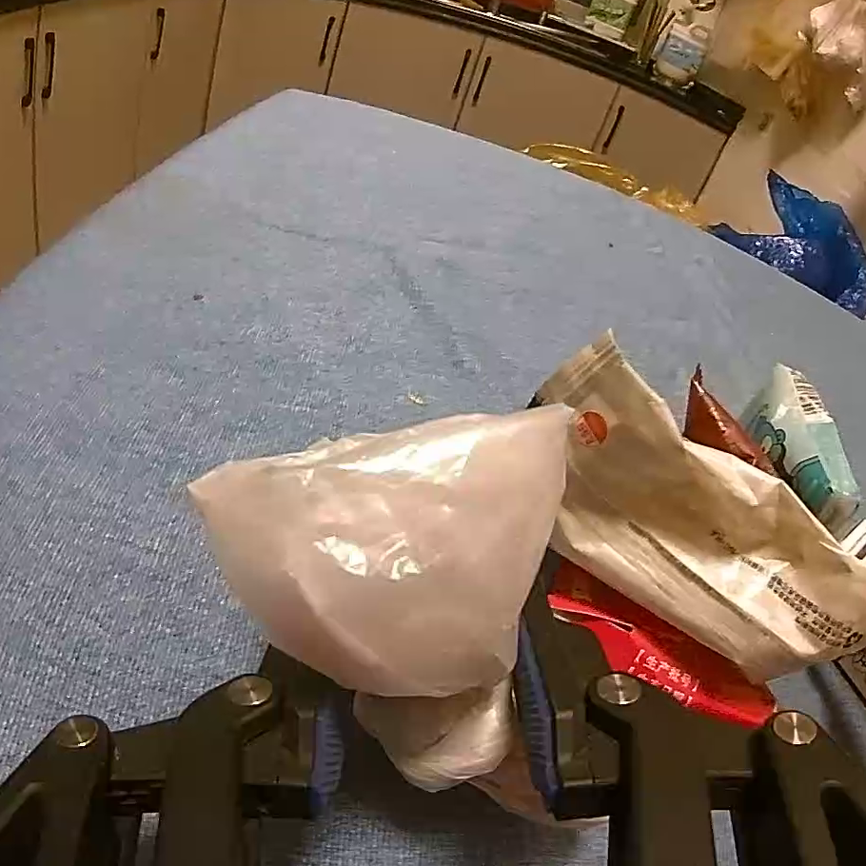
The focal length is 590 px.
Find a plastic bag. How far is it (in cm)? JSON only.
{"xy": [383, 560], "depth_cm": 7.0}
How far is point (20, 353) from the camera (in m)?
0.161
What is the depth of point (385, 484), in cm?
7.3
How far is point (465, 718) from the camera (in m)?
0.086
